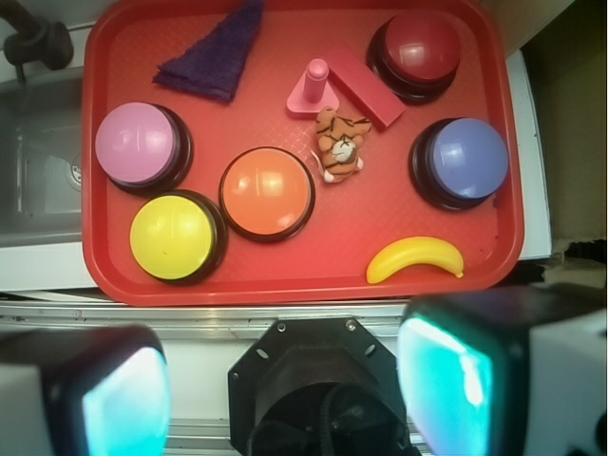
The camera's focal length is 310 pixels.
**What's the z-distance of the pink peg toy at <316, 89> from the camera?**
25.9 centimetres

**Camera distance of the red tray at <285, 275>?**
28.9 centimetres

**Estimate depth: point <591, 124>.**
26.0 centimetres

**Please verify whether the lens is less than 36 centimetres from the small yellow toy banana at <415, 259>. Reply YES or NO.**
YES

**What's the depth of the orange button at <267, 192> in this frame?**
26.0 centimetres

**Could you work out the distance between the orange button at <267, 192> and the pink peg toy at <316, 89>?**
9.6 centimetres

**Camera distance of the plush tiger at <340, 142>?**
26.4 centimetres

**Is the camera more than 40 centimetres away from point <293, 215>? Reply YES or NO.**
NO

